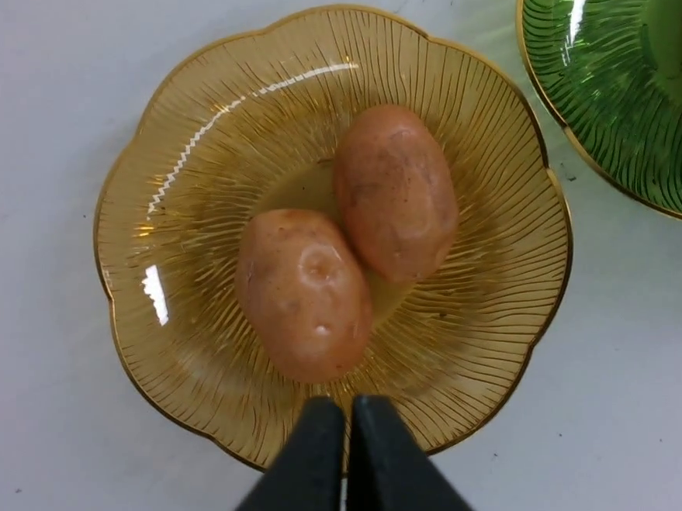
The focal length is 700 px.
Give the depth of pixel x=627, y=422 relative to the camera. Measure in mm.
About 367 millimeters from the camera.

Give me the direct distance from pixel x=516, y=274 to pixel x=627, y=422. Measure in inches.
roughly 3.8 inches

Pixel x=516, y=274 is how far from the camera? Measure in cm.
Maybe 36.6 centimeters.

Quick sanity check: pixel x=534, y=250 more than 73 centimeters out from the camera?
No.

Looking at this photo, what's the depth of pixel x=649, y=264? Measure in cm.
Depth: 37.7 centimeters.

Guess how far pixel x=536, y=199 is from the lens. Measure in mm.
It's about 358 millimeters away.

